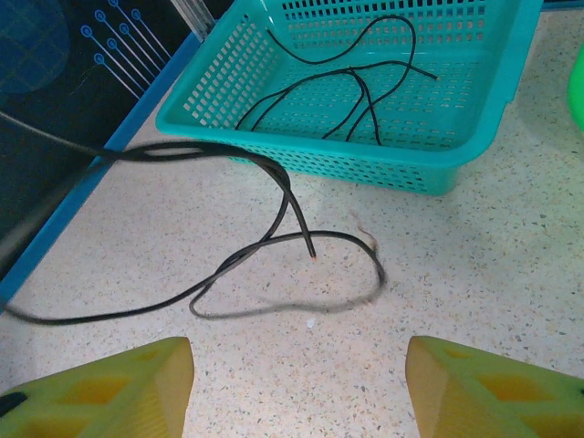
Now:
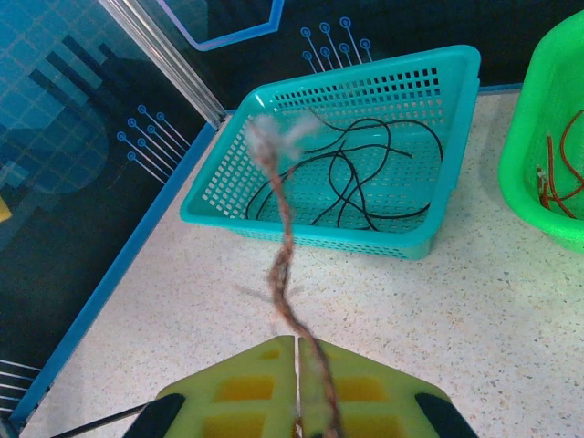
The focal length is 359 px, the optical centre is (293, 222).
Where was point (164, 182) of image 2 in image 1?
[138, 97]
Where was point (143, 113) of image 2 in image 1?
[115, 6]
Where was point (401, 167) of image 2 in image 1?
[423, 90]
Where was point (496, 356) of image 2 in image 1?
[524, 308]
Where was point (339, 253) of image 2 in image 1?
[343, 183]
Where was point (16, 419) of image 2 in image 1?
out of view
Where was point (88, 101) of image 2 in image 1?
out of view
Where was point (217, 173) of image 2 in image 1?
[203, 80]
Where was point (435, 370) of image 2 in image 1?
[450, 319]
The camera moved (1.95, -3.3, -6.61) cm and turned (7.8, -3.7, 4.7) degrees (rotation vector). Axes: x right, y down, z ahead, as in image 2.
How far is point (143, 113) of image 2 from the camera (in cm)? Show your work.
Same point in image 1: (115, 6)
Lens distortion: small
Without the rotation = (115, 6) rotated by (-7.8, 3.7, -4.7) degrees = (140, 85)
Shift in y = 85 - 113 = -28 px
Pixels from centre = 85 - 222 = -137 px
Depth = (focal length × move down - pixels from centre × move ahead) / shift = (359 × (-3.3) - (-137) × (-6.61)) / (-28) = (-1184.7 - 905.57) / (-28) = -2090.27 / (-28) = 74.7 cm
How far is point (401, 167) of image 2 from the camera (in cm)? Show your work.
Same point in image 1: (423, 90)
Lens distortion: small
Without the rotation = (423, 90) rotated by (-7.8, 3.7, -4.7) degrees = (435, 130)
Shift in y = 130 - 167 = -37 px
Pixels from centre = 130 - 222 = -92 px
Depth = (focal length × move down - pixels from centre × move ahead) / shift = (359 × (-3.3) - (-92) × (-6.61)) / (-37) = (-1184.7 - 608.12) / (-37) = -1792.82 / (-37) = 48.5 cm
